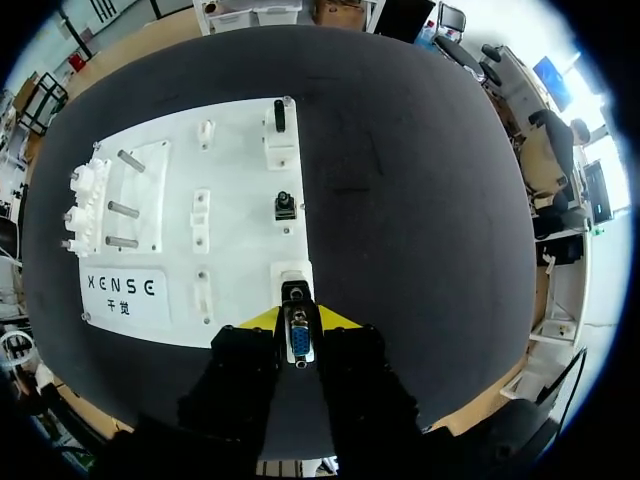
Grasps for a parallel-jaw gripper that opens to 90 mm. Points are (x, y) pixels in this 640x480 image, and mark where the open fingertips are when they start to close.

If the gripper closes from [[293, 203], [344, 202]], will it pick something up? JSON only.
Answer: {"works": false, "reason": "finger_hits_object"}

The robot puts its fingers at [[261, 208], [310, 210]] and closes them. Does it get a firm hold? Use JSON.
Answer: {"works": true}

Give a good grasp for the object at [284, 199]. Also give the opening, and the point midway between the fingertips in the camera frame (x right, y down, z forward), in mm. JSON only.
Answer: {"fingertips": [[262, 212], [308, 213]], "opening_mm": 39, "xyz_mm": [-19, -18, 178]}

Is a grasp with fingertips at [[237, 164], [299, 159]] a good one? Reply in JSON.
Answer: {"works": false, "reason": "misses"}

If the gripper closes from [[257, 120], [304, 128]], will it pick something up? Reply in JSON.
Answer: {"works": true}

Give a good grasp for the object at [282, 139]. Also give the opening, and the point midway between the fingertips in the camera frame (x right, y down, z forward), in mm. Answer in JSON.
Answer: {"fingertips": [[254, 126], [304, 123]], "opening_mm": 45, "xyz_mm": [-25, -96, 167]}

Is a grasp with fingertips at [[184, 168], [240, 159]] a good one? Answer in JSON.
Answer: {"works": false, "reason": "misses"}

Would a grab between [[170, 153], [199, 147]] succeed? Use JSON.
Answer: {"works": false, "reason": "finger_hits_object"}

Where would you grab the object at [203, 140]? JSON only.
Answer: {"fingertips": [[191, 138], [221, 132]]}

